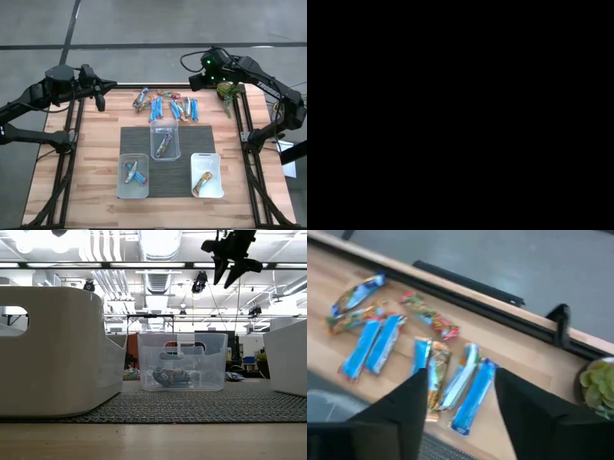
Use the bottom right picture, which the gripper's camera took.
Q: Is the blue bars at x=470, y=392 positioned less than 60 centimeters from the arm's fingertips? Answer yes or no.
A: yes
